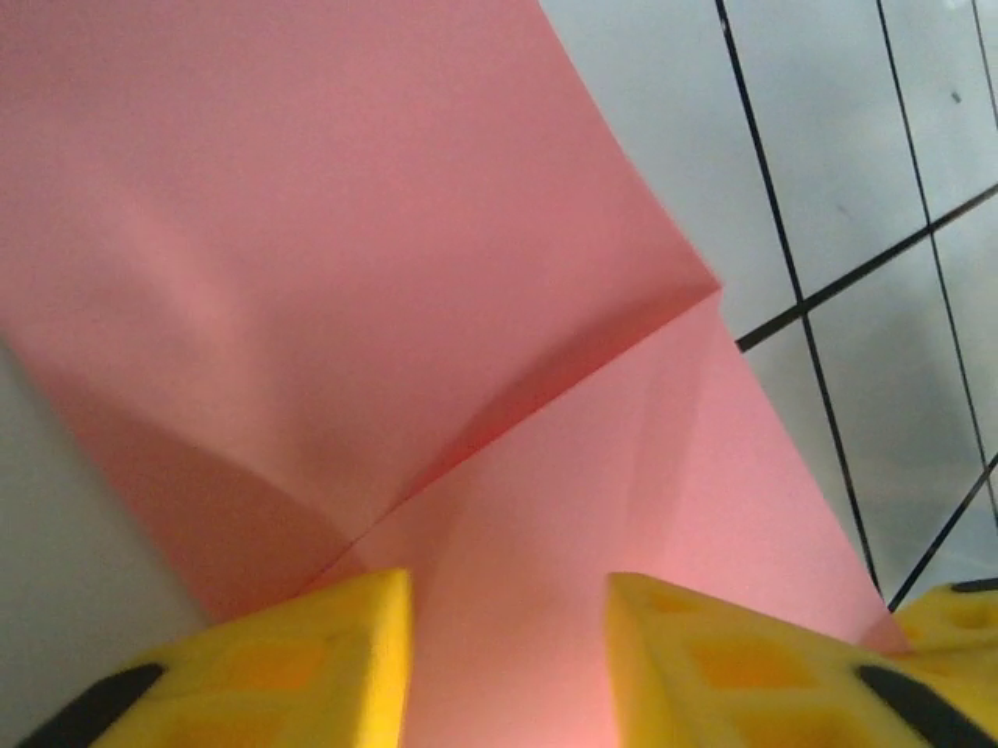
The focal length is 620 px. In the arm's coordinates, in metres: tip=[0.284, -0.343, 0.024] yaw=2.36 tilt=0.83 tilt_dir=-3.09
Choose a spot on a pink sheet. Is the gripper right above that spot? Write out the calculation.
Pink sheet: at (323, 245)
Going straight down, the gripper lands at: (464, 588)
Offset right in the image: about -0.025 m
Offset up in the image: about 0.054 m
Image right, in the arm's axes = (cos(yaw), sin(yaw)) = (cos(2.36), sin(2.36)) = (-0.710, 0.704)
Image up, in the arm's axes = (-sin(yaw), cos(yaw)) = (-0.704, -0.710)
Move = offset right * image right + offset up * image up = -0.025 * (-0.710, 0.704) + 0.054 * (-0.704, -0.710) = (-0.020, -0.056) m
New position = tip + move = (0.284, -0.343) + (-0.020, -0.056) = (0.264, -0.399) m
Distance to move = sqrt((-0.020)^2 + (-0.056)^2) = 0.059 m
Lined up (within 0.02 m)? 0.059 >= 0.02, so no
